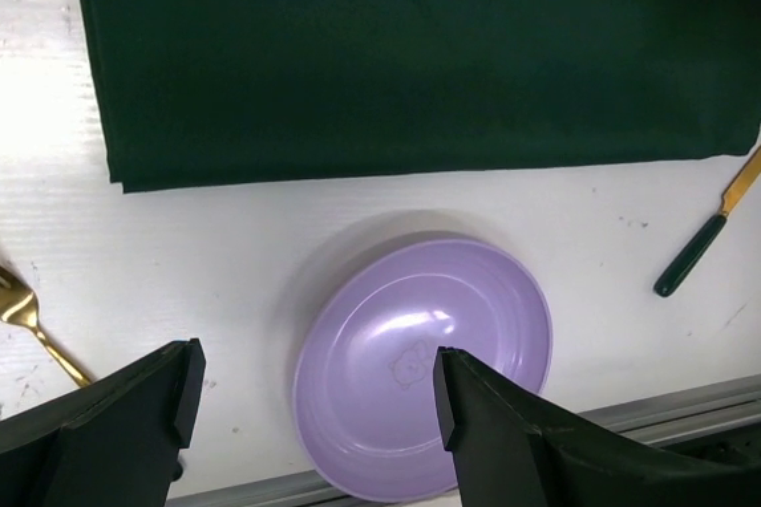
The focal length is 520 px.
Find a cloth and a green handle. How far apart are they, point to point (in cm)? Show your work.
Cloth: pixel (234, 77), depth: about 27.1 cm
Green handle: pixel (685, 260), depth: about 42.8 cm
Gap in the image plane: about 35.3 cm
Depth gap = 42.8 - 27.1 = 15.7 cm
Distance = sqrt(gap in the image plane^2 + depth gap^2) = sqrt(35.3^2 + 15.7^2) = 38.6 cm
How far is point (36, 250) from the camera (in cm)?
27.5
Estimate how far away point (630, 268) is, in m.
0.42
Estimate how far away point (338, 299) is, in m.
0.33
